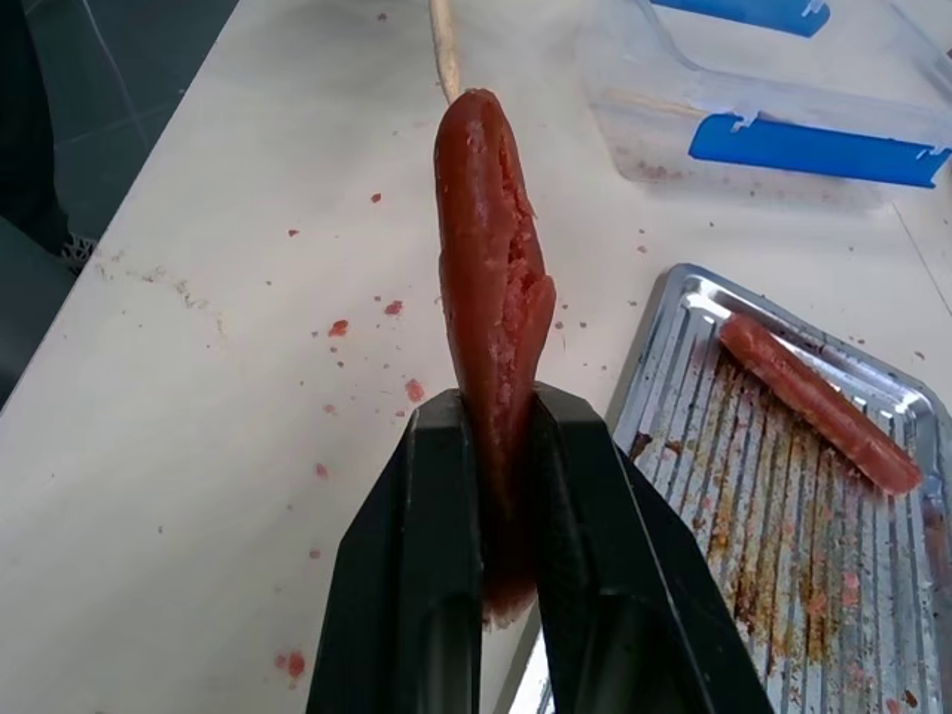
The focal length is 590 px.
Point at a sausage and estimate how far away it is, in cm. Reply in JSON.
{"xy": [792, 380], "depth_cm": 23.3}
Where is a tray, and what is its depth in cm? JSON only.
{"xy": [830, 568], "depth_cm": 20.7}
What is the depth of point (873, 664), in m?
0.191
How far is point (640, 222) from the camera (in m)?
0.285
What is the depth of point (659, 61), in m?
0.269
